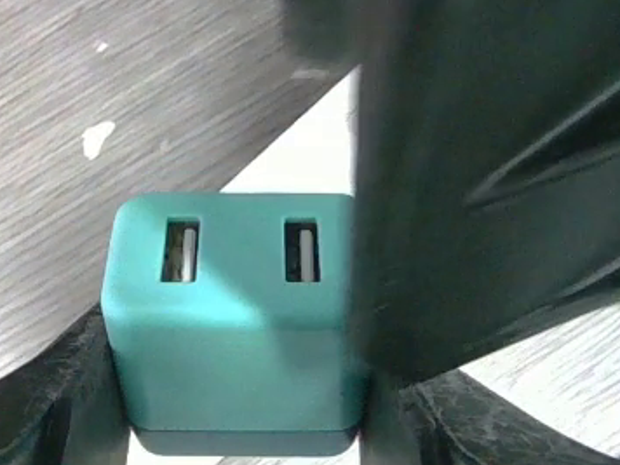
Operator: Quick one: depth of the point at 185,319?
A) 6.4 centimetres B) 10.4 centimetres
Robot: B
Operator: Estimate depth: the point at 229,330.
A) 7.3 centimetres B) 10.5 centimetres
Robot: B
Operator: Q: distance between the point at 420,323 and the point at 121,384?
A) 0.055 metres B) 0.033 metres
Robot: A
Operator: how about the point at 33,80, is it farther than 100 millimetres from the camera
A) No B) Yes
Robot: B
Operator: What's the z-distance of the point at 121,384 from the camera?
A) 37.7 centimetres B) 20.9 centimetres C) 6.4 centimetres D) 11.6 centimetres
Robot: D
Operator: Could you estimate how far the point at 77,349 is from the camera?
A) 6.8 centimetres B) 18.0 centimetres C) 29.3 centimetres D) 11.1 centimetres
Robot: D
